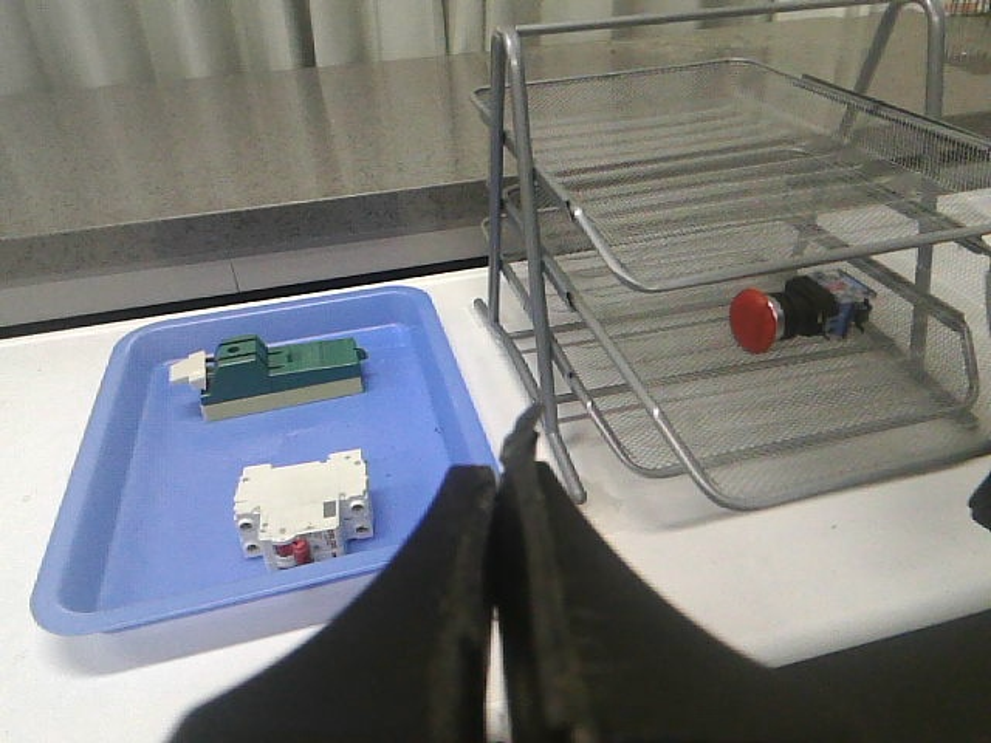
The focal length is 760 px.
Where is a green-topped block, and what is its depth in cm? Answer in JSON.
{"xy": [277, 378], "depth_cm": 57.2}
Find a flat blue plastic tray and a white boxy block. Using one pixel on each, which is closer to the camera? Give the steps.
Flat blue plastic tray: at (140, 466), depth ≈ 53.3 cm
White boxy block: at (304, 505), depth ≈ 43.9 cm
Depths: 43.9 < 53.3
Answer: white boxy block
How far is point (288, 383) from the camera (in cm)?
57.6
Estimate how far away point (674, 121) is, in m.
0.688
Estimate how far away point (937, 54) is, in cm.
50.3
